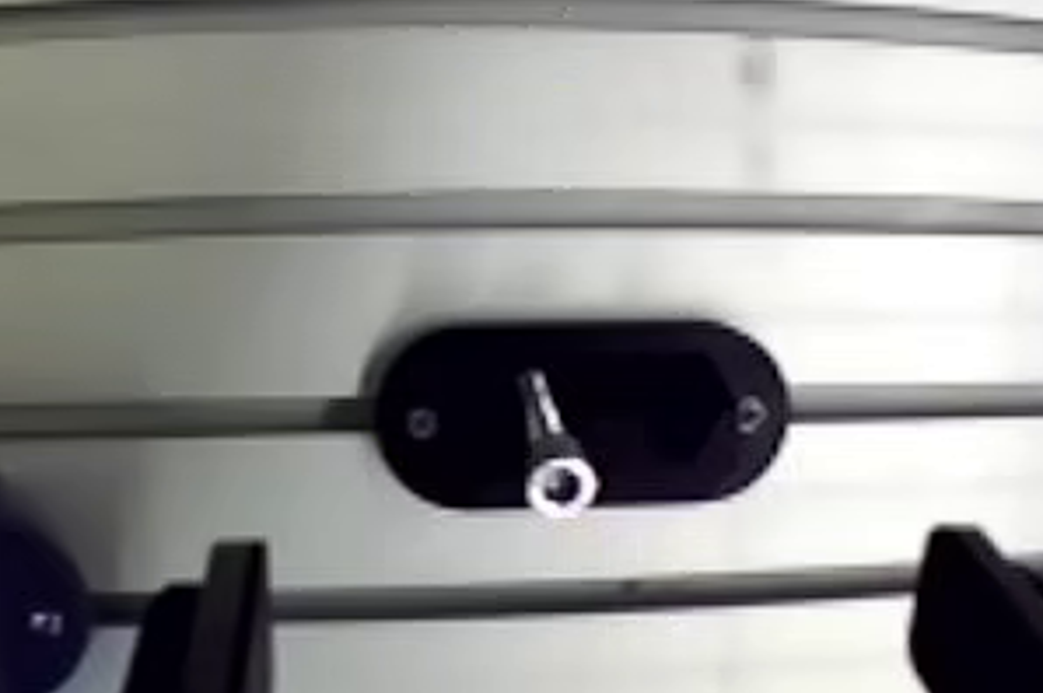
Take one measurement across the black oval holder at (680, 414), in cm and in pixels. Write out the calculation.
True span ≈ 10.5 cm
Opposite edges: (369, 418), (789, 410)
Span in pixels = √((789 - 369)² + (418 - 410)²) = 420 px
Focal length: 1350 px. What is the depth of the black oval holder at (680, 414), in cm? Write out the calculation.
Distance = focal length × true span / span in pixels = 1350 × 10.5 / 420 = 33.8 cm
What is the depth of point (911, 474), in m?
0.344
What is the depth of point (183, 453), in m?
0.336
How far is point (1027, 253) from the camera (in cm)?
33.2
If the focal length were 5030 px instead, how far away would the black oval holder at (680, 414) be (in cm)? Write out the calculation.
Distance = focal length × true span / span in pixels = 5030 × 10.5 / 420 = 125.8 cm
